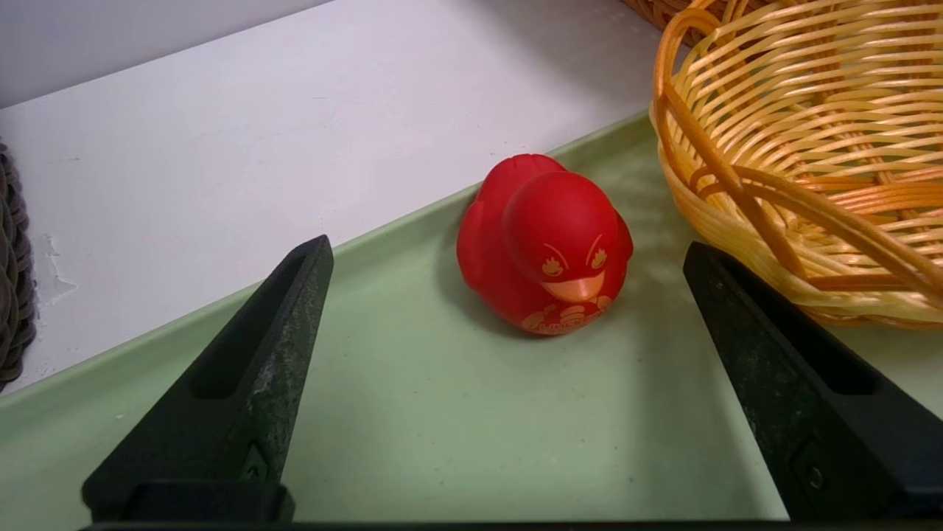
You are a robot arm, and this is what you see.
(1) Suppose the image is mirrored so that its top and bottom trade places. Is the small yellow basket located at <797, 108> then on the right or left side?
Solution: right
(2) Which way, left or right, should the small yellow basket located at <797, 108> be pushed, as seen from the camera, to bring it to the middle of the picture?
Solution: left
